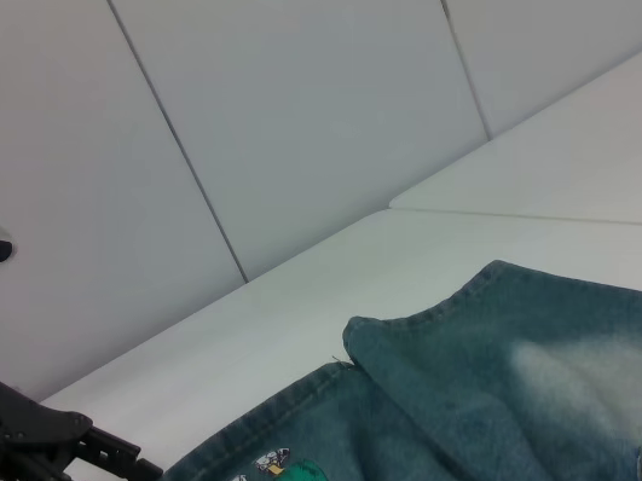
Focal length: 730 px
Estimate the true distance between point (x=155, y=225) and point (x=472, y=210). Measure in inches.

About 13.8 inches, straight-line.

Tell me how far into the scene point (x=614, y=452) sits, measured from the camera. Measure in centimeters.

33.6 centimeters or so.

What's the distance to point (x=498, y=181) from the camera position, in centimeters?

The camera is 82.4 centimeters from point (x=498, y=181).

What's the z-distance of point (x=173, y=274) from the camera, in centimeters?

About 84.3 centimeters.

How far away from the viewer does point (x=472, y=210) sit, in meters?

About 0.771 meters from the camera.

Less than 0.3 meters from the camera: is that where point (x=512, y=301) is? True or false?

false

